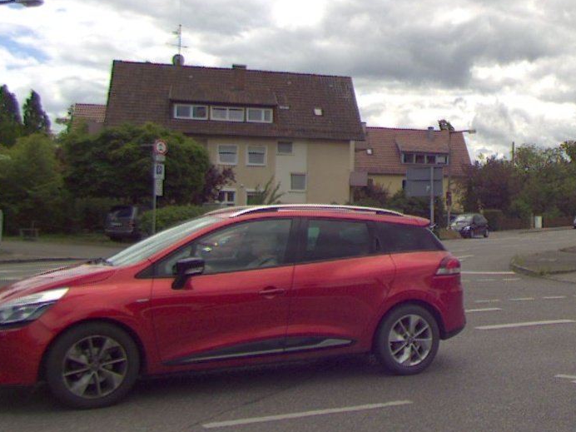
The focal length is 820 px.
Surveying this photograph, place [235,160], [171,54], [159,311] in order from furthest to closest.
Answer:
[171,54], [235,160], [159,311]

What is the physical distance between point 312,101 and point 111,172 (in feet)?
76.6

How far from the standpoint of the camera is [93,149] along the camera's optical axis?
37807 millimetres

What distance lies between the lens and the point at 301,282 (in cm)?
695

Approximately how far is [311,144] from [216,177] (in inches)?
479

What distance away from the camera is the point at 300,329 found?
6964 millimetres

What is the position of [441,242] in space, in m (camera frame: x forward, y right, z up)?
(7.57, 1.43, -0.25)

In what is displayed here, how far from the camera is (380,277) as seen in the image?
725 centimetres

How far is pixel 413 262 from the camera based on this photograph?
7363 mm

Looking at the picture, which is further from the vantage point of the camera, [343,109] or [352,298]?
[343,109]

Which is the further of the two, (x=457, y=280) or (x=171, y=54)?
(x=171, y=54)

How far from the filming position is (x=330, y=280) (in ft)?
23.2

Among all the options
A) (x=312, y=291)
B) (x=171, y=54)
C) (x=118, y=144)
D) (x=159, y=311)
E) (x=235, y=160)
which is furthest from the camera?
(x=171, y=54)

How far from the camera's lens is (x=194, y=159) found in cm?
3871

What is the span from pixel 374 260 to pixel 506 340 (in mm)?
2401

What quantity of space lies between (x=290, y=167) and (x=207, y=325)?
163ft

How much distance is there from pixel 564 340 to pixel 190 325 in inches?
164

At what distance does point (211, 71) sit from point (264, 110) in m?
5.82

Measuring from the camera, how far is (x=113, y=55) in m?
59.5

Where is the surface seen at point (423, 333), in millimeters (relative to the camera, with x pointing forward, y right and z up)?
(7392, 1224, -1027)

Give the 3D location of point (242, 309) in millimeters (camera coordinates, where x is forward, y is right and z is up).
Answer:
(6815, -329, -713)

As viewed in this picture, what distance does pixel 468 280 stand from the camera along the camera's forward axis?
7.46m

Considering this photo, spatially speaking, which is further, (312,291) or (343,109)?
(343,109)
